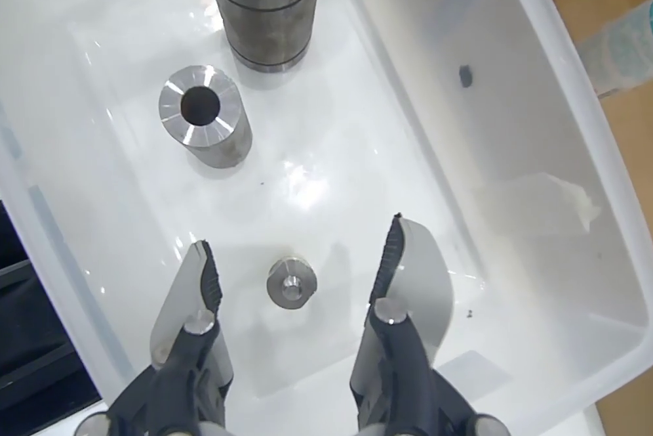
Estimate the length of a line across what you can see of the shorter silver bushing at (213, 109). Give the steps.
Real size ≈ 3.6 cm
Edge pixels: (184, 145), (235, 84)
Size in the image = √((235 − 184)² + (145 − 84)²) = 80 px
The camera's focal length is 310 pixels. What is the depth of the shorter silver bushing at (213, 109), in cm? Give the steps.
Distance from the camera = focal length × real size ÷ size in the image = 310 × 3.6 ÷ 80 = 13.9 cm
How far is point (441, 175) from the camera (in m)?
0.199
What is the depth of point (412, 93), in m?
0.193
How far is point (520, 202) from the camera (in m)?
0.150
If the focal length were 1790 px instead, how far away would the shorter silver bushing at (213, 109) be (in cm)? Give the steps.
Distance from the camera = focal length × real size ÷ size in the image = 1790 × 3.6 ÷ 80 = 80.5 cm
